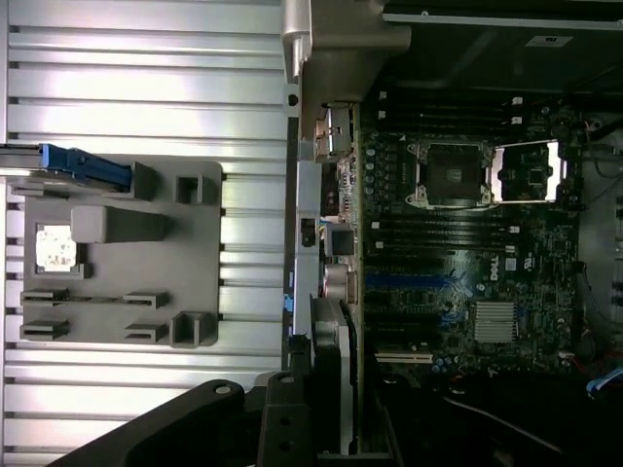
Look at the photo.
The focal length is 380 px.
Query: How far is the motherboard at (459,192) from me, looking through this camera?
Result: About 41.5 centimeters
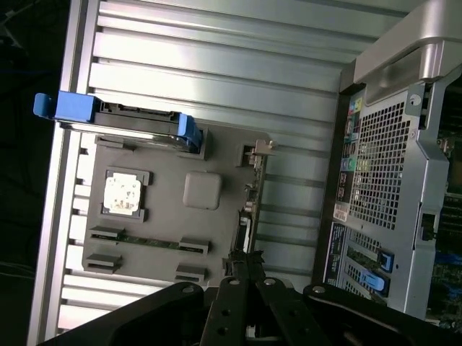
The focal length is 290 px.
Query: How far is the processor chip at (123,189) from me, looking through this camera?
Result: About 35.0 centimeters
